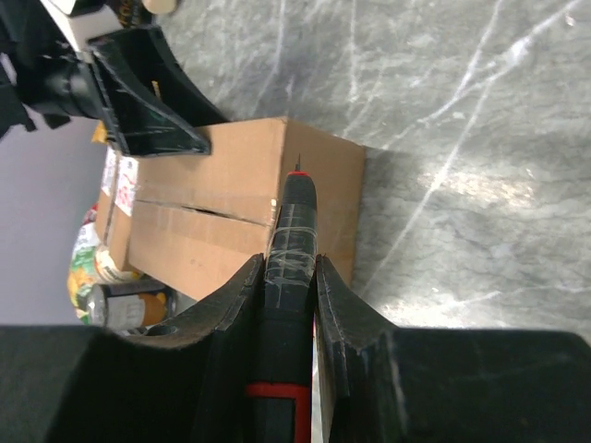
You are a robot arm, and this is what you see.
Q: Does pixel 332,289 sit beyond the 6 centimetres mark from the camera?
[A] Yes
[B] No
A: A
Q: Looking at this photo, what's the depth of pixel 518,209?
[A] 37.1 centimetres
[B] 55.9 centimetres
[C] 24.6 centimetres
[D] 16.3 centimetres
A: C
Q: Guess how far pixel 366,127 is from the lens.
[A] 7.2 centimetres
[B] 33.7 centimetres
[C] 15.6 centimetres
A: B
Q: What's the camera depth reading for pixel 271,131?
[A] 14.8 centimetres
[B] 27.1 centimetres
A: B
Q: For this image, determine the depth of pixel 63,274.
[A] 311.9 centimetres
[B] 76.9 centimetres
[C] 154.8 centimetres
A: B
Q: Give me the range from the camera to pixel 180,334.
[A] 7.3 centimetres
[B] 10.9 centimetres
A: A
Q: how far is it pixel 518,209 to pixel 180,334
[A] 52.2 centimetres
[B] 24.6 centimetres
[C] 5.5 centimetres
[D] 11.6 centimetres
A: B
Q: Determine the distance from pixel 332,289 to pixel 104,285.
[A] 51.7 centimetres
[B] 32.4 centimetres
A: A
